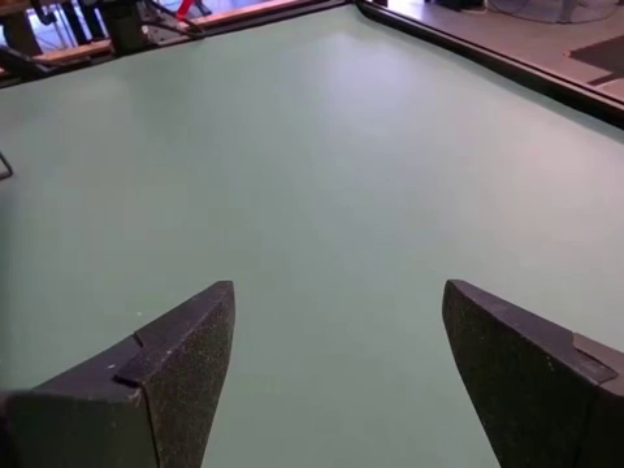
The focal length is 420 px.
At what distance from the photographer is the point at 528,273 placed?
282mm

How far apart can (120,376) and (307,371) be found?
196mm

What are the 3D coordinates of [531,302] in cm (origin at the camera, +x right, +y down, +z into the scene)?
(13.6, 4.2, 26.6)

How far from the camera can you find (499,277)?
0.283 metres

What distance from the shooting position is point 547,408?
0.238 ft

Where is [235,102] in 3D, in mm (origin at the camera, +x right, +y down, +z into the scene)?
(-91, -158, 512)

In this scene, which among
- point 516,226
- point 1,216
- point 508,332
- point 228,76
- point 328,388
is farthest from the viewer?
point 228,76

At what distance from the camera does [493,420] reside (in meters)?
0.089

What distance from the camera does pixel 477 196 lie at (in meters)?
0.344

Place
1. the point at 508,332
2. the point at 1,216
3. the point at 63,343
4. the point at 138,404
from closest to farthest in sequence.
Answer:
the point at 138,404, the point at 508,332, the point at 63,343, the point at 1,216

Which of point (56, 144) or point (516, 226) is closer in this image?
point (516, 226)

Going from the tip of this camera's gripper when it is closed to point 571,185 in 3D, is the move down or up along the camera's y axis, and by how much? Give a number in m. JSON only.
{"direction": "up", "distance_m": 0.057}

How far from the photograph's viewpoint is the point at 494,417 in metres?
0.088

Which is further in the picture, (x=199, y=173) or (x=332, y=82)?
(x=332, y=82)

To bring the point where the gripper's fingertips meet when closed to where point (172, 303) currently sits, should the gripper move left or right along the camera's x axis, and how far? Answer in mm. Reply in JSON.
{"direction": "left", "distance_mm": 106}

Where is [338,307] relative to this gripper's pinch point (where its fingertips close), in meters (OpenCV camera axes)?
(0.007, 0.029, 0.169)

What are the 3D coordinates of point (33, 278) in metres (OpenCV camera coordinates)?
(-0.213, 0.034, 0.324)

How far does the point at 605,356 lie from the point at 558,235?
0.867ft

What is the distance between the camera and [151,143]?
1.507ft

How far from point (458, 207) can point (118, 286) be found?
0.263m

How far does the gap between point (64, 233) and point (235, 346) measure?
20.3cm

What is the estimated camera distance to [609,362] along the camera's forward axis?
7.1 centimetres

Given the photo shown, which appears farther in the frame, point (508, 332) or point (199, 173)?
point (199, 173)

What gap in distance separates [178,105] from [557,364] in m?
0.521

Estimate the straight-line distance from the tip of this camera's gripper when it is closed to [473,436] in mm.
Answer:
149

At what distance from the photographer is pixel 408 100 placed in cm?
47.3

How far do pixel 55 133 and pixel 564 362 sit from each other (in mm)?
568
